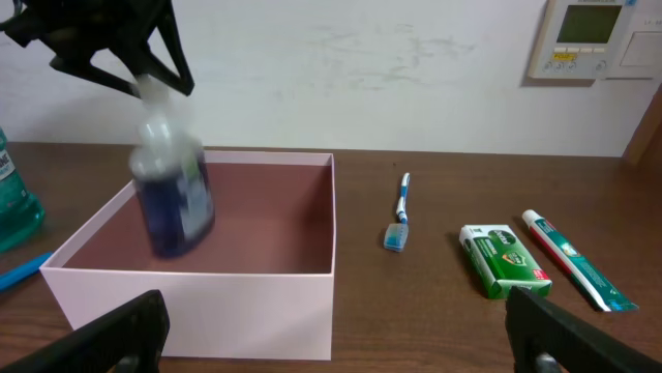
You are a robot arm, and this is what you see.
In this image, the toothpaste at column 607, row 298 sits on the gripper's right.
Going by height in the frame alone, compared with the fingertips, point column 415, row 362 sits lower.
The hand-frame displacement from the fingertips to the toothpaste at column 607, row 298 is 10.2 inches right, 6.0 inches down and 6.6 inches forward.
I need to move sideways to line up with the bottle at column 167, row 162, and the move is 5.6 inches left.
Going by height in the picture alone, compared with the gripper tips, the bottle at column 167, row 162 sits higher.
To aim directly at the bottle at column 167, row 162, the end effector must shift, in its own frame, down.
